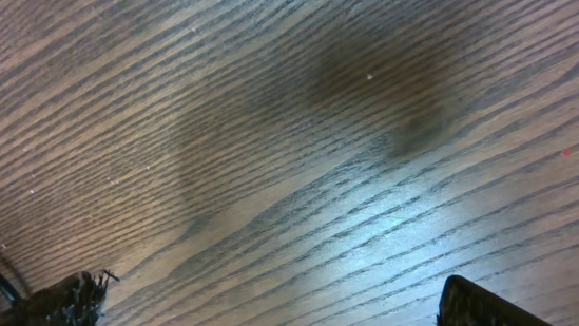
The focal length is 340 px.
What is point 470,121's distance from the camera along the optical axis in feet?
0.404

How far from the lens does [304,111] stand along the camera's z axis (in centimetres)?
12.8

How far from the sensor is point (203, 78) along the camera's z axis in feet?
0.416

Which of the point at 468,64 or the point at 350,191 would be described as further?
the point at 350,191

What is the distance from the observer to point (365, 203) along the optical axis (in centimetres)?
13.9

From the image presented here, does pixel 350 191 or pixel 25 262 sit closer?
pixel 350 191

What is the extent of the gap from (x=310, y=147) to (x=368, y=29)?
46mm

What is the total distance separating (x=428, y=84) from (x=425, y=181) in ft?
0.121

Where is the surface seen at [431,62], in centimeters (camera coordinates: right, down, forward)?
(4.8, -3.4, 11.7)

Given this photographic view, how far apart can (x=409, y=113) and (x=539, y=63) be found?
0.139 feet

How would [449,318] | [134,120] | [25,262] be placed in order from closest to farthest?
[449,318], [134,120], [25,262]

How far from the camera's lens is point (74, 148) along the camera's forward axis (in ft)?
0.470

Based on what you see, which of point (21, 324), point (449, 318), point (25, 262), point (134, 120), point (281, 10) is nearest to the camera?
point (21, 324)

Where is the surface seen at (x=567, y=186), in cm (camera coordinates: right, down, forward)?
(10.2, 0.9, 12.8)

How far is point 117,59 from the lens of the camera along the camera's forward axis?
0.127 metres

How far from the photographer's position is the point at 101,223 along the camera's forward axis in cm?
15.6

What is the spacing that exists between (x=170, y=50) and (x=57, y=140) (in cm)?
6.8

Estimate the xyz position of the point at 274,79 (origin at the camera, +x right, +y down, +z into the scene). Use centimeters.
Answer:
(-0.5, -3.0, 12.4)

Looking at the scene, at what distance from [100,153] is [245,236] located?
72 mm

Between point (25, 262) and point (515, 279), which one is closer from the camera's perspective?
point (515, 279)

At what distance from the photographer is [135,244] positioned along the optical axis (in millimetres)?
159

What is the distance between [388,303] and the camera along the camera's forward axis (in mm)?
156

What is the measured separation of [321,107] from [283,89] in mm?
15
